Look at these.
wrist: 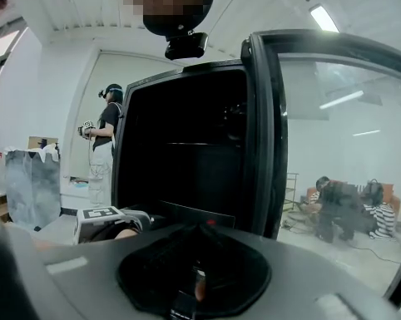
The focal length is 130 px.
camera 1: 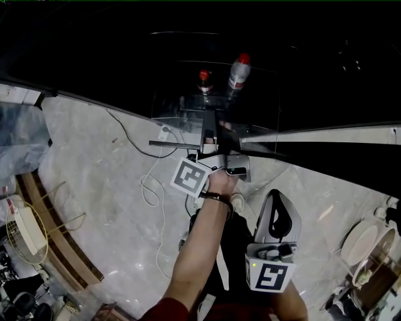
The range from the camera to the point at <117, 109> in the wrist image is 1.01 m.
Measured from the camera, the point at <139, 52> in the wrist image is 1.52 m away.
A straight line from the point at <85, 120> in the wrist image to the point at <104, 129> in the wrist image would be 0.86 m long.
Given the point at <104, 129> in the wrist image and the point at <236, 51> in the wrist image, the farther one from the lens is the point at <236, 51> in the wrist image.
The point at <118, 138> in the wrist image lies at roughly 0.30 m from the camera.
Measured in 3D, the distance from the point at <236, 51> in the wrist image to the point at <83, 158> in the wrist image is 2.85 m.
